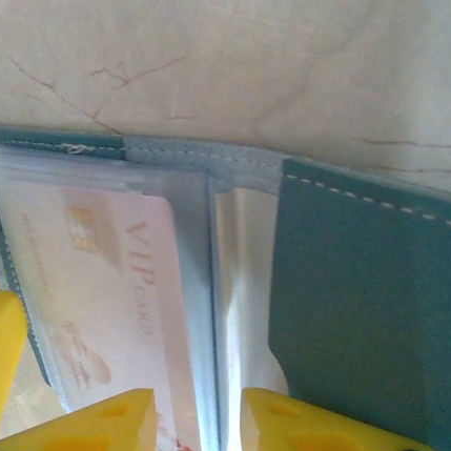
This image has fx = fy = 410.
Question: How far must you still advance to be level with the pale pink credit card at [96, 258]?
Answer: 25mm

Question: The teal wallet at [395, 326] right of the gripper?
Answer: Yes

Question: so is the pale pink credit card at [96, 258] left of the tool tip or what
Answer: Yes

